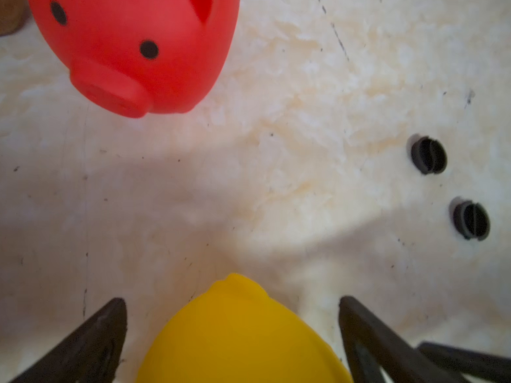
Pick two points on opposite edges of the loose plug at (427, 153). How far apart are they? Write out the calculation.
Real size: about 3.4 cm
Opposite edges: (425, 136), (431, 173)
Apparent size = sqrt((431 - 425)^2 + (173 - 136)^2) = 37 px
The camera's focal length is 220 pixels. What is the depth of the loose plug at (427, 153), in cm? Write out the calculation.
Distance from the camera = focal length * real size / apparent size = 220 * 3.4 / 37 = 20.2 cm
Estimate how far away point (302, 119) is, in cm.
19.9
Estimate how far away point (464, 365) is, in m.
0.10
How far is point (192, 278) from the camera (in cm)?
15.6
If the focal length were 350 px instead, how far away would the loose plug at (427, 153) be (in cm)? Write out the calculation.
Distance from the camera = focal length * real size / apparent size = 350 * 3.4 / 37 = 32.2 cm
